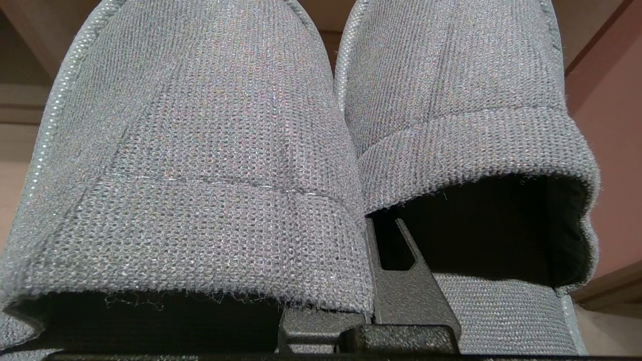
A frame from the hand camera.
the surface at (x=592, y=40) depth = 0.69 metres.
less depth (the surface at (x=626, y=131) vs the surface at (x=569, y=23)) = The surface at (x=626, y=131).
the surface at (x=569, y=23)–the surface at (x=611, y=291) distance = 0.60 metres.
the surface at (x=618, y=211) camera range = 0.63 metres.
